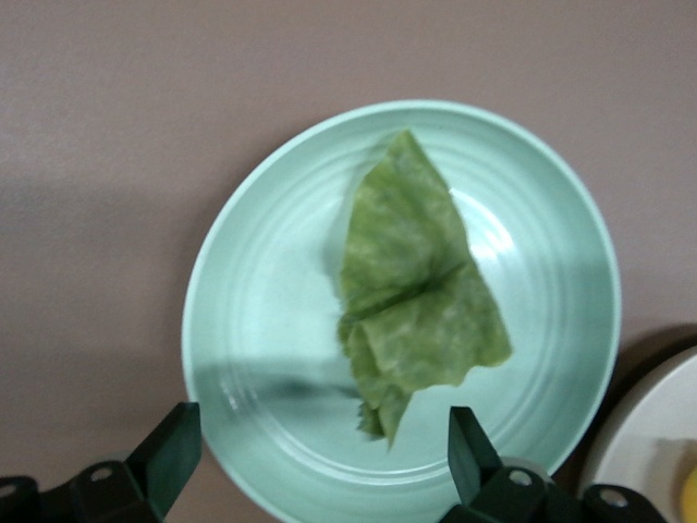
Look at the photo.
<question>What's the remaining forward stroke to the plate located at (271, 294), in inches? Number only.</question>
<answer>1.0</answer>
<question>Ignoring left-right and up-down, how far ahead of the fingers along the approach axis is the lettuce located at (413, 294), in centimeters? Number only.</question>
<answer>3.0</answer>
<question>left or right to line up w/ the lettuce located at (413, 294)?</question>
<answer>right</answer>
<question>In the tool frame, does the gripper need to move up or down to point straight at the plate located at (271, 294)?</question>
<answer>up</answer>
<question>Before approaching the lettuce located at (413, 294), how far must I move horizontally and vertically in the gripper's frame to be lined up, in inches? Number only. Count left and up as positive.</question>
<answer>(-1.5, 1.8)</answer>
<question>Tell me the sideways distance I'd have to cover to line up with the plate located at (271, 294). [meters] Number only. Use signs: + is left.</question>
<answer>0.025</answer>
